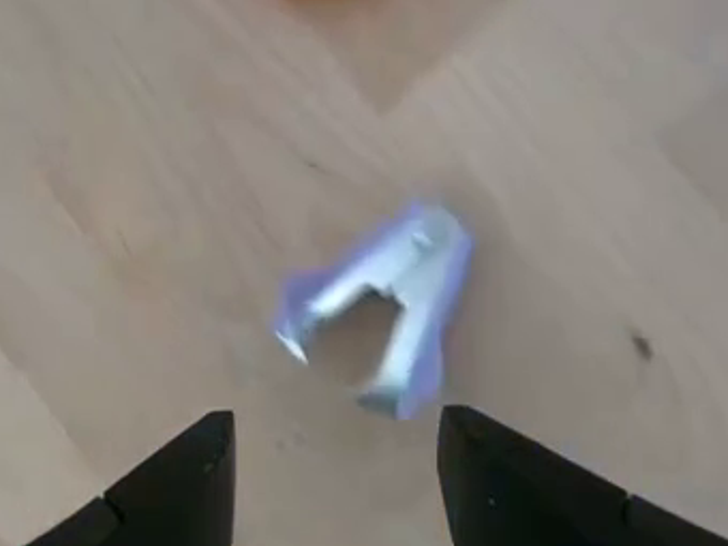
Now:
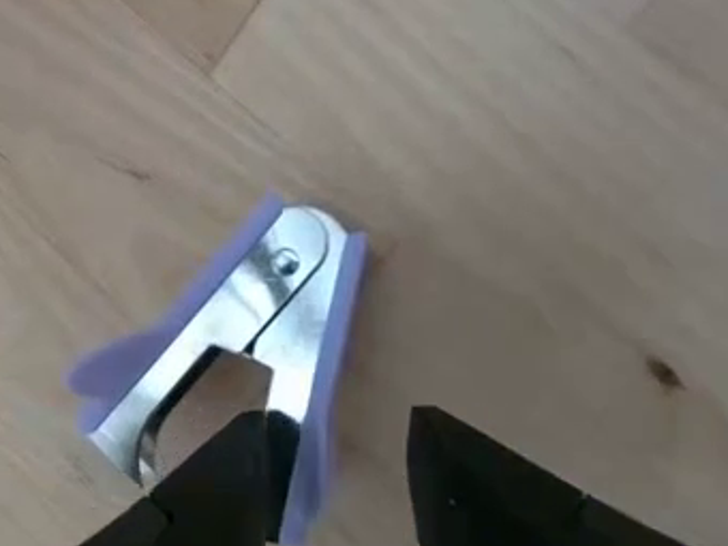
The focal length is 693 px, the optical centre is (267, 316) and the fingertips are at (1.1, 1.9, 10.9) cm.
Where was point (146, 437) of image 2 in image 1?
[316, 334]
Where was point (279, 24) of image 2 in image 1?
[437, 95]
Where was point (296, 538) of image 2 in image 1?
[411, 411]
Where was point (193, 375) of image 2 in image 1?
[348, 303]
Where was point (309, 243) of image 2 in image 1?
[440, 234]
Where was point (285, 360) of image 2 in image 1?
[409, 303]
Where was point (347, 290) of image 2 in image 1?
[462, 263]
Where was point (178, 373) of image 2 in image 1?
[338, 300]
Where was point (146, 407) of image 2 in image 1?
[314, 319]
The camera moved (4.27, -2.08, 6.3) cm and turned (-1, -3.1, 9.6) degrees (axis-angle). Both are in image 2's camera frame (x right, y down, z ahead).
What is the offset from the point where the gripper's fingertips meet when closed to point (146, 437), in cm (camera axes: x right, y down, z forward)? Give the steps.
Same point in image 1: (316, 334)
Lens distortion: small
With the camera's turn undone = (316, 334) rotated by (1, 3.1, -9.6) degrees = (355, 310)
Parallax in x = 355 - 146 = 209 px
Pixels from centre = 355 - 267 = 88 px
Depth = (focal length · move right - pixels from centre · move ahead) / parallax = (693 · 4.27 - 88 · 6.3) / 209 = (2959.11 - 554.4) / 209 = 2404.71 / 209 = 11.5 cm
Right of the camera = (x - centre x) · depth / focal length = (146 - 267) · 11.5 / 693 = -2.0 cm
Down from the camera = (y - centre y) · depth / focal length = (437 - 316) · 11.5 / 693 = 2.0 cm
Offset = (right, down, depth) - fingertips = (-2.0, 2.0, 11.5) - (1.1, 1.9, 10.9) = (-3.1, 0.1, 0.6) cm
If I closed now, would that point be between the fingertips? maybe
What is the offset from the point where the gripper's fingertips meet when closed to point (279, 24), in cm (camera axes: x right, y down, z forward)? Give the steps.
Same point in image 1: (437, 95)
Lens distortion: small
With the camera's turn undone = (437, 95) rotated by (1, 3.1, -9.6) degrees = (437, 50)
Parallax in x = 437 - 279 = 158 px
Pixels from centre = 437 - 267 = 170 px
Depth = (focal length · move right - pixels from centre · move ahead) / parallax = (693 · 4.27 - 170 · 6.3) / 158 = (2959.11 - 1071) / 158 = 1888.11 / 158 = 12.0 cm
Right of the camera = (x - centre x) · depth / focal length = (279 - 267) · 12.0 / 693 = 0.2 cm
Down from the camera = (y - centre y) · depth / focal length = (24 - 316) · 12.0 / 693 = -5.1 cm
Offset = (right, down, depth) - fingertips = (0.2, -5.1, 12.0) - (1.1, 1.9, 10.9) = (-0.9, -7.0, 1.1) cm
If I closed now, would that point be between the fingertips? no
